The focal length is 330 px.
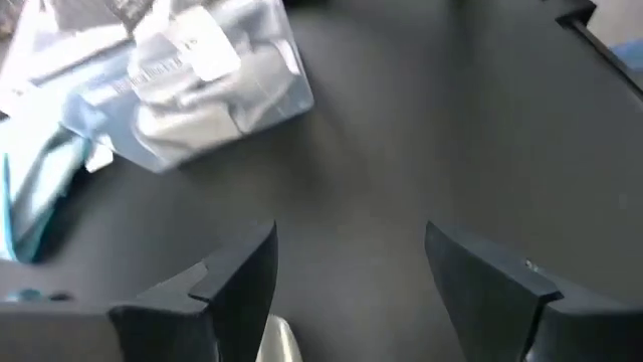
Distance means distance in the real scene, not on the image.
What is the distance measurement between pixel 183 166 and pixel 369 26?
0.268 metres

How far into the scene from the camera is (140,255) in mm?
333

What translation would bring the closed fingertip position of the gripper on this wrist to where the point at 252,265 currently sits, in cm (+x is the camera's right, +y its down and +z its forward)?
(-2.7, 0.0, -3.3)

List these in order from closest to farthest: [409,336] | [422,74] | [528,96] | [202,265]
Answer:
[202,265]
[409,336]
[528,96]
[422,74]

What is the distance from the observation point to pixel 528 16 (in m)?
0.321

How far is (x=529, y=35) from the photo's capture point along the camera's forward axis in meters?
0.311

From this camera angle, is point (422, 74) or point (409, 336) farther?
point (422, 74)

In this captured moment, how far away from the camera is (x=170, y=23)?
221mm

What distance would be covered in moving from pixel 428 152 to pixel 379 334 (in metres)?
0.157

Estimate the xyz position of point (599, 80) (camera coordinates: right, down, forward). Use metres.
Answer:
(0.234, -0.088, 0.274)

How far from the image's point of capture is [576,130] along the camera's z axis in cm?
26.2

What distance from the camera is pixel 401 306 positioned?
24.5 centimetres

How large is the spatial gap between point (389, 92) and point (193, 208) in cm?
23.5

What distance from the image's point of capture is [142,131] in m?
0.313

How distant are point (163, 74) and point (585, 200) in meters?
0.339

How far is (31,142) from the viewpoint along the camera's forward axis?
38.0cm

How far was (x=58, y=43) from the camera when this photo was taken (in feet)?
0.861

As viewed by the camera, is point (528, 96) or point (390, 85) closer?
point (528, 96)

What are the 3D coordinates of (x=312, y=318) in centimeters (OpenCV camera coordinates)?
(-0.9, 10.7, 25.9)

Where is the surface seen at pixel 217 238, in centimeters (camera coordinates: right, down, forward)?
(-10.3, 5.3, 31.5)

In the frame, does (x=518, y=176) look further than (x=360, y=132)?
No

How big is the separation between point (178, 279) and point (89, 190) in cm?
41.7

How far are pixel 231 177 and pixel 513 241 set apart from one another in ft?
0.865

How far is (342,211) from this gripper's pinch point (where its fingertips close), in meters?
0.181

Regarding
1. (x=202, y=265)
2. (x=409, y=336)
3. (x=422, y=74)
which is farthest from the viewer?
(x=422, y=74)

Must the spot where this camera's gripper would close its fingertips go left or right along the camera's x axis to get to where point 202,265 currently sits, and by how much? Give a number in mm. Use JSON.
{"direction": "left", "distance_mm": 38}

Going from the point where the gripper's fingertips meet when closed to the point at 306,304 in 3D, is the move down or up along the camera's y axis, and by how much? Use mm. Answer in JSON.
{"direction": "down", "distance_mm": 78}
